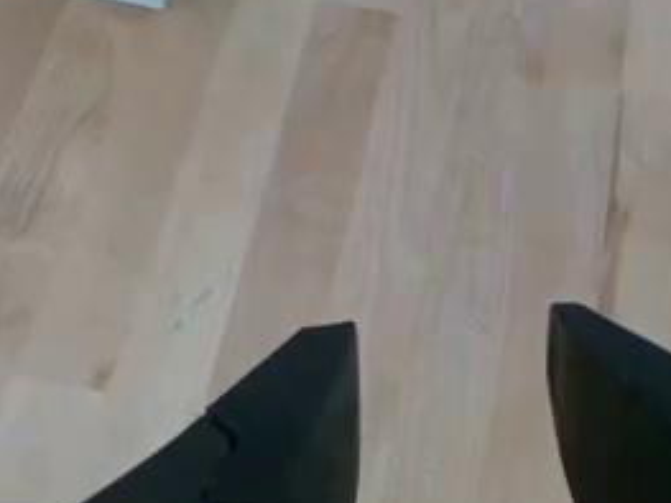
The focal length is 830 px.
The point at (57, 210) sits 44 cm from the camera.
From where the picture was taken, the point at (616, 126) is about 47 cm away.
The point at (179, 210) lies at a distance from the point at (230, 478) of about 38 cm.
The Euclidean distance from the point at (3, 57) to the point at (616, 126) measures 35 cm.
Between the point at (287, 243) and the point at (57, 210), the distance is 12 cm.
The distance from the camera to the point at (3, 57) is 46 cm.
